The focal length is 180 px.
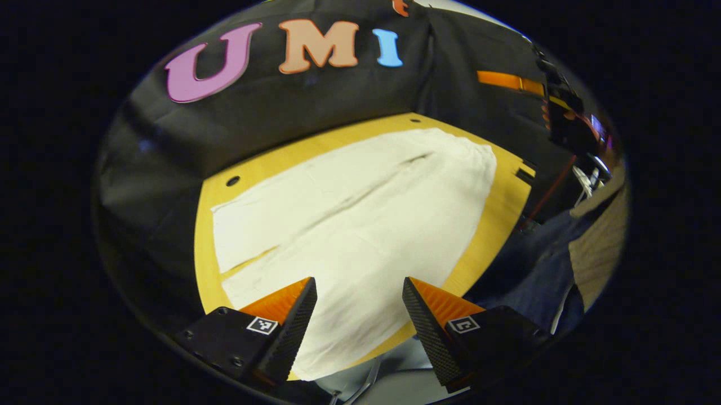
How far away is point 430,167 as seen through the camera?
416 millimetres

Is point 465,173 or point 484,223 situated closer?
point 484,223

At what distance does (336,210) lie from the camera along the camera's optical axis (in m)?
0.32

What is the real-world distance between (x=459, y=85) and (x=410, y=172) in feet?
2.27

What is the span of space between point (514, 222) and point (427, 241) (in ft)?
0.72

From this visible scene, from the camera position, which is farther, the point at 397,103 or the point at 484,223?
the point at 397,103

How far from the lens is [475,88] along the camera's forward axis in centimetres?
56.5

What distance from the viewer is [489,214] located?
295 mm

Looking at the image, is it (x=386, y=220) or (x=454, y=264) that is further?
(x=386, y=220)

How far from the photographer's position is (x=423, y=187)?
363mm

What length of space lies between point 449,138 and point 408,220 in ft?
1.60

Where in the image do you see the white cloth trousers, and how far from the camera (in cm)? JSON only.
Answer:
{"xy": [360, 214], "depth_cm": 31.3}

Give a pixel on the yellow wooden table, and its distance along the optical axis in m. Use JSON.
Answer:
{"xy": [209, 225], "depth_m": 0.310}

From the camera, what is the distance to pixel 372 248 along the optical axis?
10.30 inches

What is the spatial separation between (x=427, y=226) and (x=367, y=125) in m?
0.59

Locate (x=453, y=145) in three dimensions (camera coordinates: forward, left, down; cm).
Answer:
(51.9, -31.4, -23.4)

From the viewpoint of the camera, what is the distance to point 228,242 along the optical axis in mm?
275

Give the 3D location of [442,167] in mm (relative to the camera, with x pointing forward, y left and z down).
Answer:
(417, -210, -113)

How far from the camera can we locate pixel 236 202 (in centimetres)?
36.1
